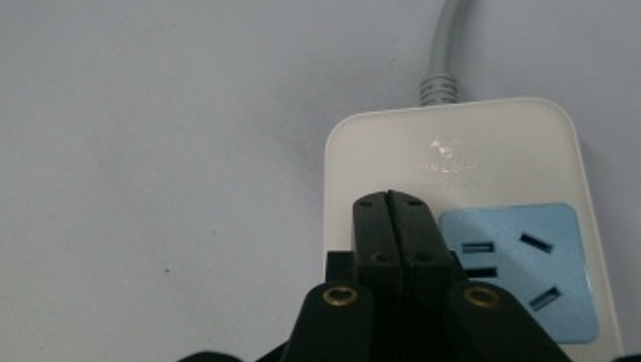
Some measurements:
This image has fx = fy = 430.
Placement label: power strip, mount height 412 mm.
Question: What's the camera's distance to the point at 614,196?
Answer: 12.9 cm

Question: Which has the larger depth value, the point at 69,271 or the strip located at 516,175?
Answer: the point at 69,271

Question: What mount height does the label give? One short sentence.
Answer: The label gives a mount height of 412 mm.

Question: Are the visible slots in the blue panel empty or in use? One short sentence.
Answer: The visible slots are empty.

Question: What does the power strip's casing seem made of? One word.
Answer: Plastic

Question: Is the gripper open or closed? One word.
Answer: Closed

